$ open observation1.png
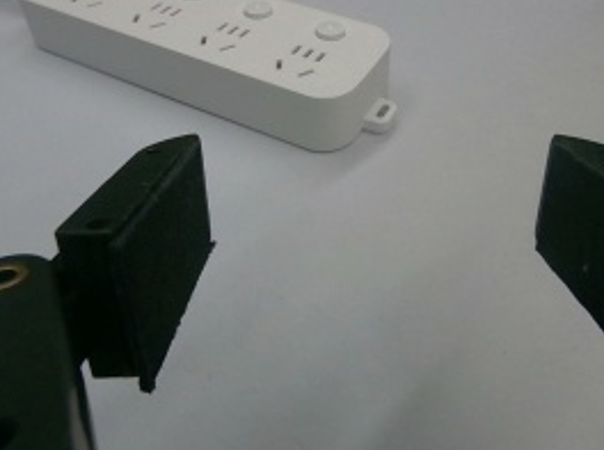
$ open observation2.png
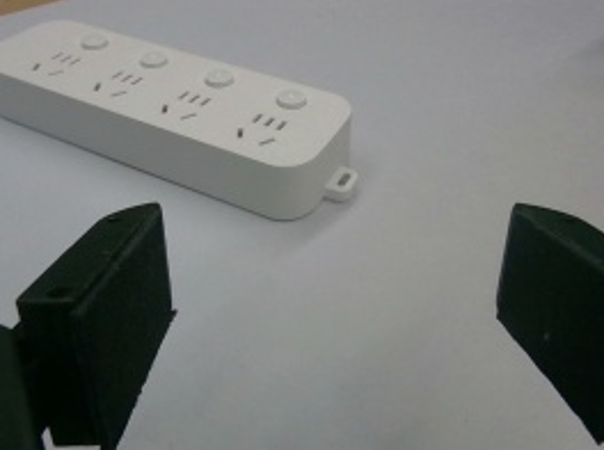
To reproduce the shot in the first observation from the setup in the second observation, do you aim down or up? down
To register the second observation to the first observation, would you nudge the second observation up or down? up
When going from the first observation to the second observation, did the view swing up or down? up
